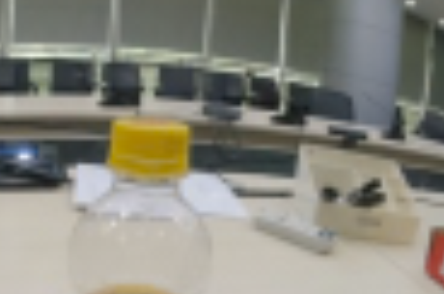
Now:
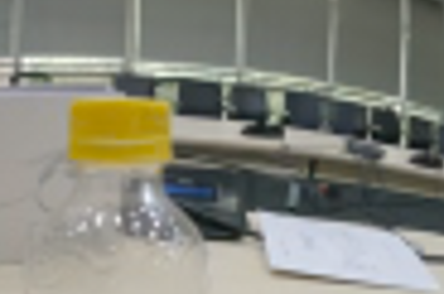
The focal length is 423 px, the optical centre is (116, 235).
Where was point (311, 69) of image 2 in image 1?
[186, 43]
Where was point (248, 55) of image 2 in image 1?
[122, 33]
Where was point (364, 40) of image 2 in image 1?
[241, 13]
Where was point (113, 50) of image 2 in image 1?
out of view
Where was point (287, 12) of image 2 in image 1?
out of view
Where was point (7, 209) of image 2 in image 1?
out of view
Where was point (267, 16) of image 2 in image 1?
out of view
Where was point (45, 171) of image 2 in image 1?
out of view
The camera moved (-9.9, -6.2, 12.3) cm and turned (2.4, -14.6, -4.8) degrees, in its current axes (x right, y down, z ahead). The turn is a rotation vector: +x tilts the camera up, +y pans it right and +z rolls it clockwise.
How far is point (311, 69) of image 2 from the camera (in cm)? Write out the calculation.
In image 1: (186, 43)
Lens distortion: too large to triangulate
Estimated depth ≈ 483.1 cm
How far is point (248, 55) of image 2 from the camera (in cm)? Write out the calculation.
In image 1: (122, 33)
Lens distortion: too large to triangulate
Estimated depth ≈ 479.0 cm
